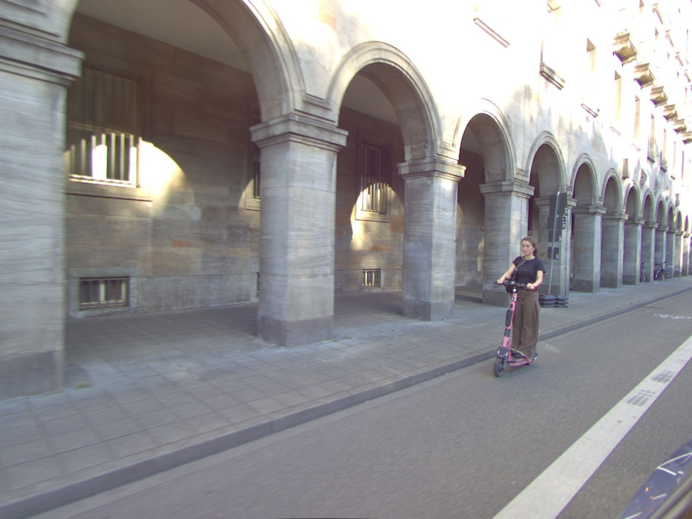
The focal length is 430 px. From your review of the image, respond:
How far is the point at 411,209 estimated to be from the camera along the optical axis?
29.0 ft

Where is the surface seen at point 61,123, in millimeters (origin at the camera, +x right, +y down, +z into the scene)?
(-2656, -1218, 3870)

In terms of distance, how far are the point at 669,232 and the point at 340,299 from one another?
25.9 m

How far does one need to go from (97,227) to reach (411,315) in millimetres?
6076

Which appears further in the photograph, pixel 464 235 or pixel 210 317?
pixel 464 235

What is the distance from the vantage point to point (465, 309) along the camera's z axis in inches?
398

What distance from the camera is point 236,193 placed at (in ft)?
30.0

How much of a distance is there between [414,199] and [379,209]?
13.8 ft

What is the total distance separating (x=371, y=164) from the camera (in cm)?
1316

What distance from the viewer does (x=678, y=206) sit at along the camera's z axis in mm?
29082

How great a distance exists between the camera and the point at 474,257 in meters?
16.9

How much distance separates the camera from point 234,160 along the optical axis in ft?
29.9

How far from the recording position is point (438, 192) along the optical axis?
8570 millimetres

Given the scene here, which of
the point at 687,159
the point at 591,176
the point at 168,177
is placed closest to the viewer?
the point at 168,177

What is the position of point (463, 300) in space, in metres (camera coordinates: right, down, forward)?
(3.12, 1.06, 11.58)

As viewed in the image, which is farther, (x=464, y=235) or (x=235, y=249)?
(x=464, y=235)

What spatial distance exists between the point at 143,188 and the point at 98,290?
1.94 meters

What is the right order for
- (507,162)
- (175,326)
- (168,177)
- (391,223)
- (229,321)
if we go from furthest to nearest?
(391,223) > (507,162) > (168,177) > (229,321) > (175,326)

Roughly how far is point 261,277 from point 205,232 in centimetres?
294

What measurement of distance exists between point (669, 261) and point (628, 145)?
484 inches

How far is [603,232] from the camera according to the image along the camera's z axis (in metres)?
16.9

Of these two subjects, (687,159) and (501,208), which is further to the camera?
(687,159)

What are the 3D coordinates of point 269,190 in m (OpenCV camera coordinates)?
(-1.12, -0.97, 6.19)
